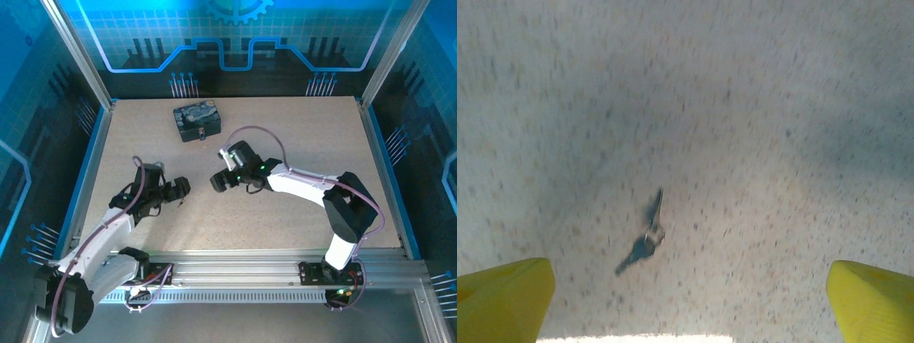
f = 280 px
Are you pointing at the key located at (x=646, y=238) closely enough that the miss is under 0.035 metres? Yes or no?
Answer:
No.
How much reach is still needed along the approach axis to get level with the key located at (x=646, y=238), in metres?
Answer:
~0.075 metres.
